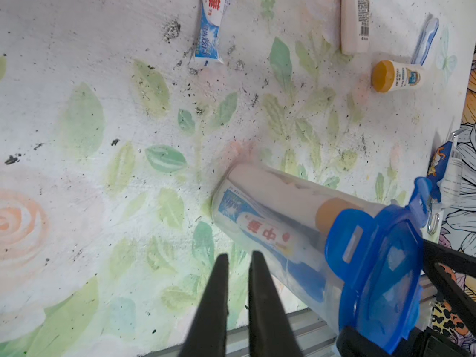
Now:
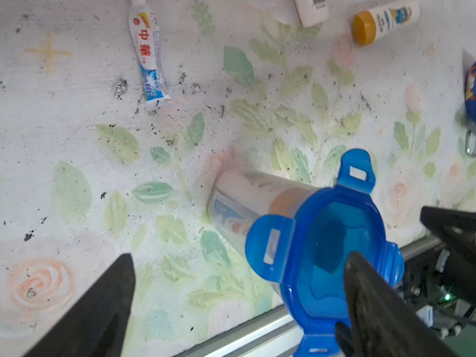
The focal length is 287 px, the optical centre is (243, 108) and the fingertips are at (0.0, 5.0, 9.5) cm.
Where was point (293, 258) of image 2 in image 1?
[367, 265]
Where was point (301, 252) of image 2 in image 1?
[374, 261]
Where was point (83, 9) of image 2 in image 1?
out of view
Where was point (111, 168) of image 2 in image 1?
[133, 115]
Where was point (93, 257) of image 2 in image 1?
[79, 213]
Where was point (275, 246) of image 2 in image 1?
[355, 245]
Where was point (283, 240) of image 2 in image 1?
[364, 241]
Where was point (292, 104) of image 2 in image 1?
[311, 120]
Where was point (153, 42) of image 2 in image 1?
out of view
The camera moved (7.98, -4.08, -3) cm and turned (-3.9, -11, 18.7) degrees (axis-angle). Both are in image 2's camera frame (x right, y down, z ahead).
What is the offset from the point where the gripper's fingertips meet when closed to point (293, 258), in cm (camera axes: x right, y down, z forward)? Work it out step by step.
Same point in image 1: (367, 265)
Lens distortion: small
Corrected for the turn = (367, 265) rotated by (3.9, 11, -18.7) degrees = (480, 198)
Shift in x = 480 - 293 = 187 px
Pixels from centre = 480 - 243 = 237 px
Depth = (focal length * move right - pixels from centre * move ahead) / shift = (287 * 7.98 - 237 * (-3)) / 187 = (2290.26 - (-711)) / 187 = 3001.26 / 187 = 16.0 cm
Right of the camera ~ 2.8 cm
Down from the camera ~ 7.8 cm
Offset = (right, down, depth) - fingertips = (2.8, 7.8, 16.0) - (0.0, 5.0, 9.5) = (2.8, 2.8, 6.5) cm
If I closed now, would that point be between the fingertips? no
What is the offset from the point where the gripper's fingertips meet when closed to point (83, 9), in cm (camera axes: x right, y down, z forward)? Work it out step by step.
Same point in image 1: out of view, so can't triangulate
Estimated depth ~ 24.5 cm
Right of the camera ~ -13.6 cm
Down from the camera ~ -7.9 cm
Offset = (right, down, depth) - fingertips = (-13.6, -7.9, 24.5) - (0.0, 5.0, 9.5) = (-13.6, -12.9, 15.0) cm
If I closed now, would that point be between the fingertips? no
